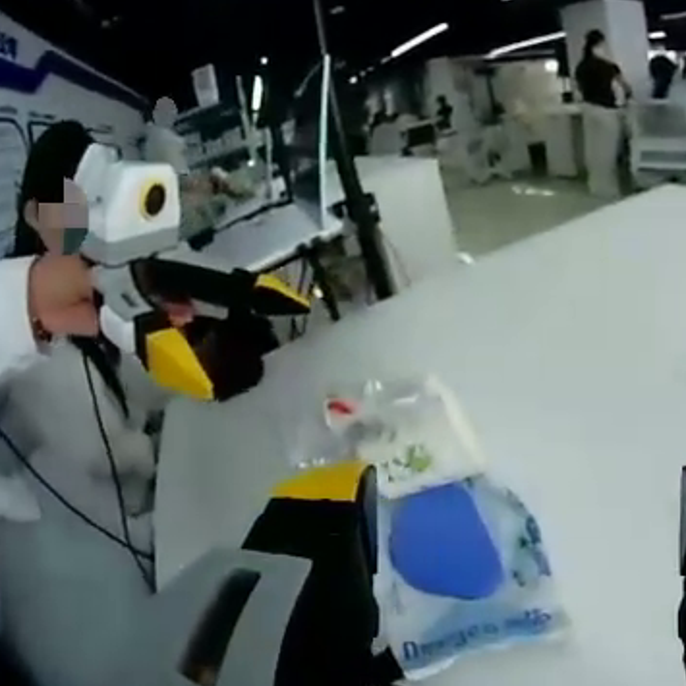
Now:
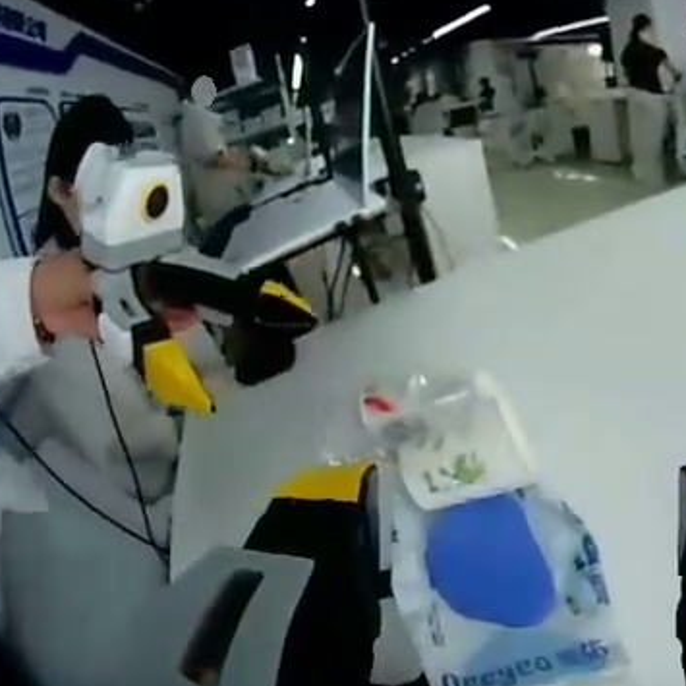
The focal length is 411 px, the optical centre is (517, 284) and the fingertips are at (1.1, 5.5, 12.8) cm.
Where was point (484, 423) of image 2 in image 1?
[432, 419]
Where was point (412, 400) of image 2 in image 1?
[370, 403]
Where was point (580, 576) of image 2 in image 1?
[524, 553]
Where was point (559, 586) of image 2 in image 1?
[506, 563]
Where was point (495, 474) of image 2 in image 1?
[443, 463]
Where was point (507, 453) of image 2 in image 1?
[454, 445]
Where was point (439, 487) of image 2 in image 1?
[395, 477]
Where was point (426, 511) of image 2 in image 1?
[390, 500]
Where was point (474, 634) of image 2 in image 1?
[431, 606]
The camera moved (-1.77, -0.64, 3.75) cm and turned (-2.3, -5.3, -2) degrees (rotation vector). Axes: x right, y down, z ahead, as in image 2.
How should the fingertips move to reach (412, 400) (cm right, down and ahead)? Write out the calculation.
In image 1: (370, 403)
Lens distortion: too large to triangulate
Depth ≈ 31.6 cm
Right of the camera ≈ -8.5 cm
Down from the camera ≈ 9.5 cm
Offset = (right, down, depth) − fingertips = (-8.5, 9.5, 31.6) − (1.1, 5.5, 12.8) = (-9.6, 4.0, 18.8) cm
Between the fingers? no
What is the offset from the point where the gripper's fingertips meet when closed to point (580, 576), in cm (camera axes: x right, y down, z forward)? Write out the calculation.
In image 1: (524, 553)
Lens distortion: too large to triangulate
Depth ≈ 20.3 cm
Right of the camera ≈ 3.9 cm
Down from the camera ≈ 18.0 cm
Offset = (right, down, depth) − fingertips = (3.9, 18.0, 20.3) − (1.1, 5.5, 12.8) = (2.8, 12.5, 7.5) cm
Between the fingers? no
